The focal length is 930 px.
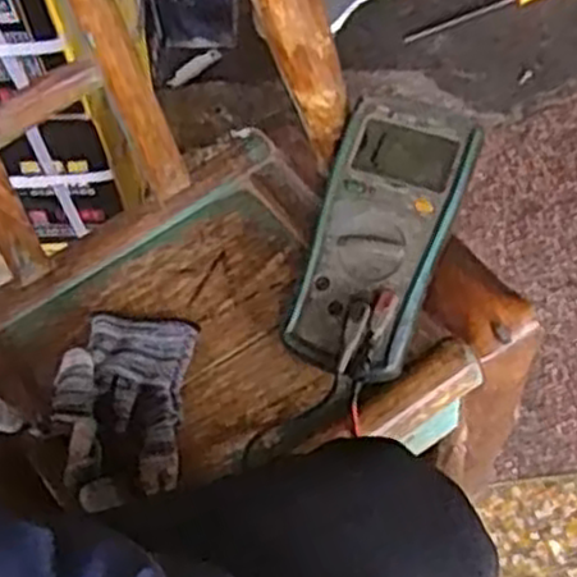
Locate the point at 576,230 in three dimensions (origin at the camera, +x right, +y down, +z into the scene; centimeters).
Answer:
(32.4, -6.3, 104.6)

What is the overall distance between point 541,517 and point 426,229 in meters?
0.409

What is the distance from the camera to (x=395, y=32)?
1209 millimetres

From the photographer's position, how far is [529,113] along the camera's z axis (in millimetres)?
1140

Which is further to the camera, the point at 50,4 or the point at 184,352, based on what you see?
the point at 50,4

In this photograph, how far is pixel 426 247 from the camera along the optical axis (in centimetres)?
59.6

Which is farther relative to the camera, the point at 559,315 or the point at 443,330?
the point at 559,315

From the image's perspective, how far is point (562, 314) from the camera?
99.0cm

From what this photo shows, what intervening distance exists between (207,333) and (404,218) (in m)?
0.155

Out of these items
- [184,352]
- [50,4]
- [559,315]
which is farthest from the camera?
[559,315]

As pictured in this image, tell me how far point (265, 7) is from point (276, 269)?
0.172m

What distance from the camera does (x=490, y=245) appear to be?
1037 mm

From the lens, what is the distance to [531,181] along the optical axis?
108.5 cm

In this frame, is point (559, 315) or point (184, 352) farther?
point (559, 315)

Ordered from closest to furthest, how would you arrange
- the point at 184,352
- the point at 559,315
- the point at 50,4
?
the point at 184,352 → the point at 50,4 → the point at 559,315

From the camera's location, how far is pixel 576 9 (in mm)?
1227

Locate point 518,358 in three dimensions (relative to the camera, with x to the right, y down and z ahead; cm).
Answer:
(15.8, 4.9, 62.8)

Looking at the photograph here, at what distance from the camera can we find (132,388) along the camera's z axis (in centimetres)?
59.5

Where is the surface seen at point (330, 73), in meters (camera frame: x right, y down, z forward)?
(0.028, -0.136, 0.620)

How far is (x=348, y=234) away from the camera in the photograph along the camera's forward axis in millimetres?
608

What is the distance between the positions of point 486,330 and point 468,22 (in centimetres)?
70.7

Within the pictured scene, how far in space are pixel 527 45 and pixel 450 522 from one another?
0.921 m

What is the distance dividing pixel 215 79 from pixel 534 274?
0.454 metres
